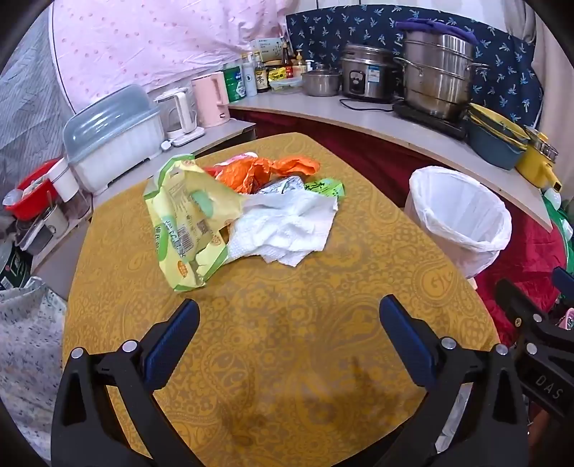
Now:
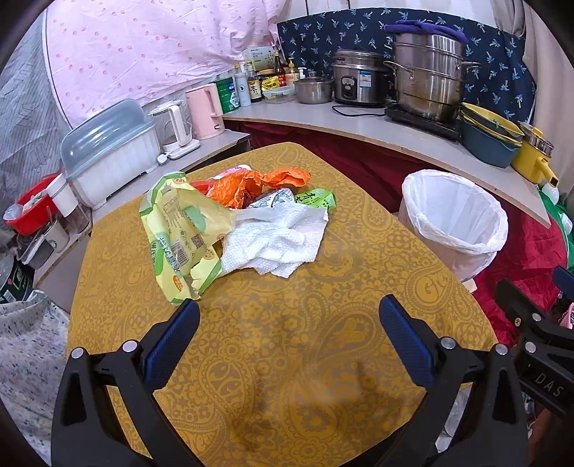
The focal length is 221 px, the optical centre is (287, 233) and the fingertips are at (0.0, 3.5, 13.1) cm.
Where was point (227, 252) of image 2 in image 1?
[234, 238]
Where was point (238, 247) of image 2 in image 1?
[246, 233]
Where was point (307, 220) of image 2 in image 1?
[317, 208]
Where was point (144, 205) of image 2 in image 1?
[149, 188]
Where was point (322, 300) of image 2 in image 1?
[330, 291]
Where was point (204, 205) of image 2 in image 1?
[212, 189]
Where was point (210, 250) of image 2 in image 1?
[216, 235]
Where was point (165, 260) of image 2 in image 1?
[170, 244]
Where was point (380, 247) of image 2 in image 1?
[388, 239]
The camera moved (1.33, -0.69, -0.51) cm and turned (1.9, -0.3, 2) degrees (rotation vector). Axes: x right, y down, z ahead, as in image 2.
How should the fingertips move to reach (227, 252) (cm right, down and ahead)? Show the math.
Match in image 1: (234, 238)
Lens distortion: small
With the camera's turn undone = (234, 238) rotated by (-1.9, 0.3, -2) degrees = (235, 247)
Disparity in x = 235 - 227 = 8 px, too small to triangulate
Depth by eye ≈ 28.5 cm
Right of the camera ≈ -8.0 cm
Down from the camera ≈ 2.6 cm
From the fingertips = (right, down, depth) - fingertips = (-8.0, 2.6, 28.5) - (0.0, 3.5, 13.1) = (-8.0, -0.9, 15.4) cm
Between the fingers? no
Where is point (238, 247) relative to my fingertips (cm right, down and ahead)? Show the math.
Match in image 1: (246, 233)
Lens distortion: small
With the camera's turn undone = (246, 233) rotated by (-1.9, 0.3, -2) degrees = (247, 242)
Disparity in x = 247 - 238 = 9 px, too small to triangulate
Depth by eye ≈ 28.0 cm
Right of the camera ≈ -6.4 cm
Down from the camera ≈ 1.8 cm
From the fingertips = (right, down, depth) - fingertips = (-6.4, 1.8, 28.0) - (0.0, 3.5, 13.1) = (-6.4, -1.7, 14.9) cm
Between the fingers? no
